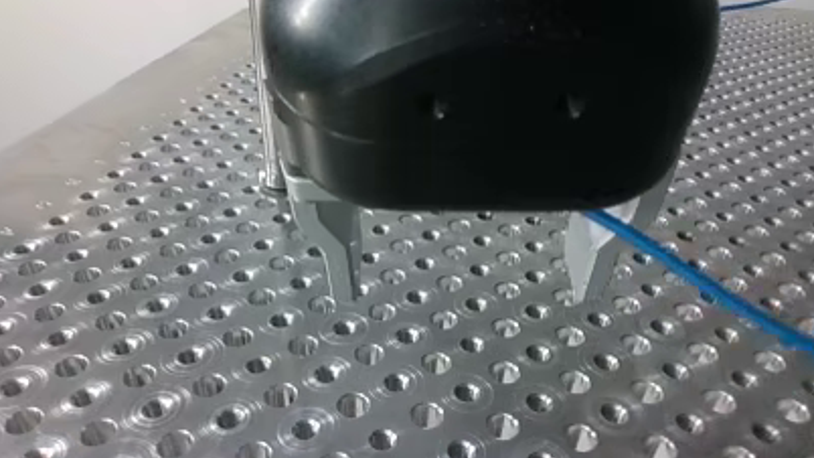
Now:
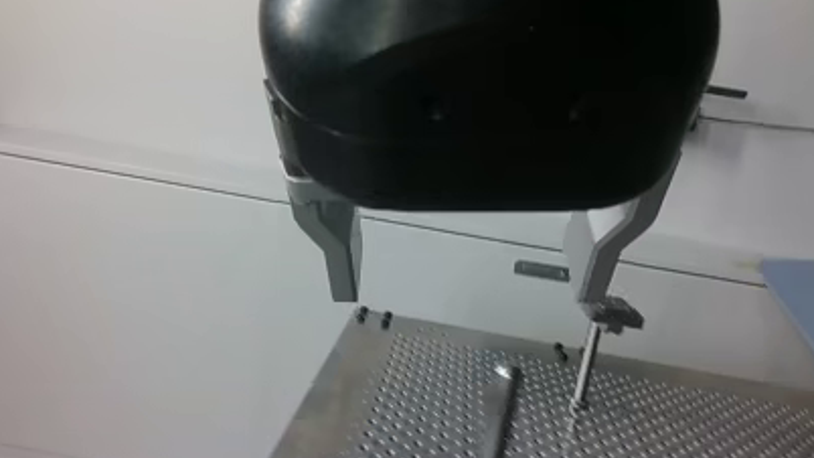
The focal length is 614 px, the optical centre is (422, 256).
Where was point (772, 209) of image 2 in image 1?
out of view
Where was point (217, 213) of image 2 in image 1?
out of view
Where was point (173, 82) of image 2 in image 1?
out of view
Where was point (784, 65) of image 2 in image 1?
out of view
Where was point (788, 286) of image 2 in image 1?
out of view
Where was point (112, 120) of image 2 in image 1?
out of view
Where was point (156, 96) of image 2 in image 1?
out of view
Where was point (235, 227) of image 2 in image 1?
out of view
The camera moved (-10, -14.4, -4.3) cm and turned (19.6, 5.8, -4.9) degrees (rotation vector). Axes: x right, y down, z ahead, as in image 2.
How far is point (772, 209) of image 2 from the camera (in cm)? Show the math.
In image 1: out of view, so can't triangulate
Depth ≈ 138.1 cm
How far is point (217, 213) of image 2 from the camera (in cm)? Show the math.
In image 1: out of view, so can't triangulate
Depth ≈ 122.3 cm
